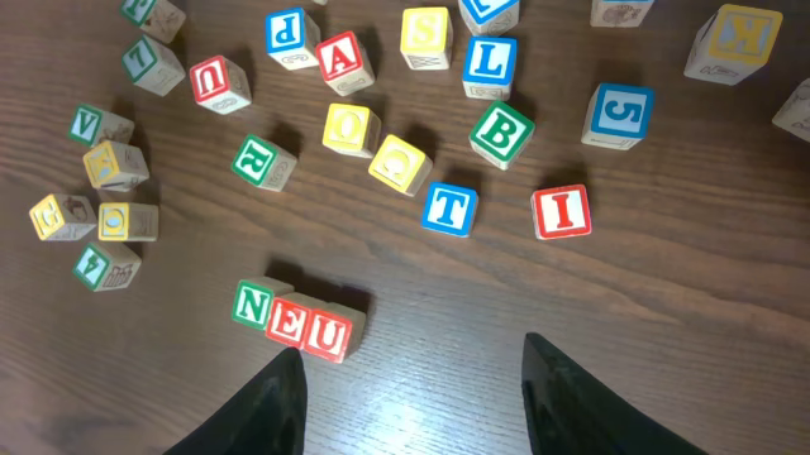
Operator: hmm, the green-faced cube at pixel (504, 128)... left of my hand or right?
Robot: Right.
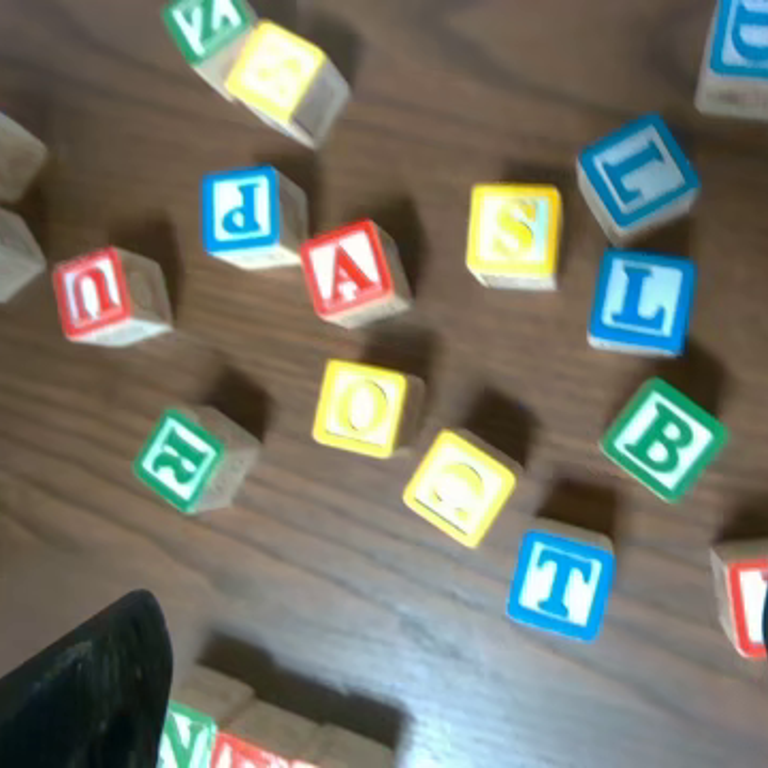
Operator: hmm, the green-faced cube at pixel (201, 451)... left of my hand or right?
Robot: Left.
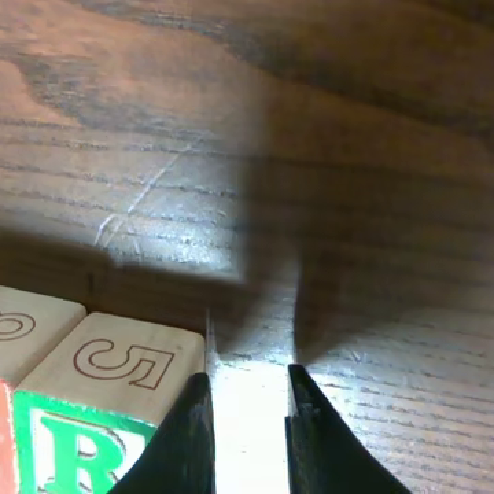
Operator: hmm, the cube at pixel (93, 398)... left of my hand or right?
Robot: Left.
